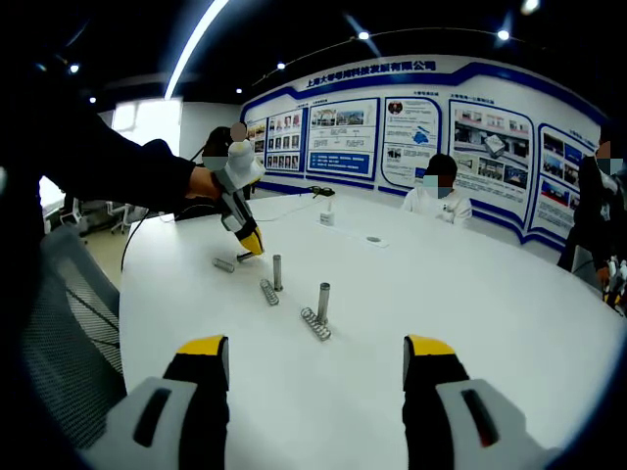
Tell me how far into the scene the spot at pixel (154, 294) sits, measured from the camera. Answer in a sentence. I'd say 10.0 inches.
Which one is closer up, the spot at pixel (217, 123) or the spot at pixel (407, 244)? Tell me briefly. the spot at pixel (407, 244)
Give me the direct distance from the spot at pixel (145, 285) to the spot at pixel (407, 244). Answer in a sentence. I get 24.7 inches.
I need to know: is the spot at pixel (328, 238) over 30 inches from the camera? nope
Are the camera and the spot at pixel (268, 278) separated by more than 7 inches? yep
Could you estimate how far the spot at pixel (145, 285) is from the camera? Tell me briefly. Approximately 10.5 inches.
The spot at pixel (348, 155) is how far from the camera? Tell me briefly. About 95.6 inches.
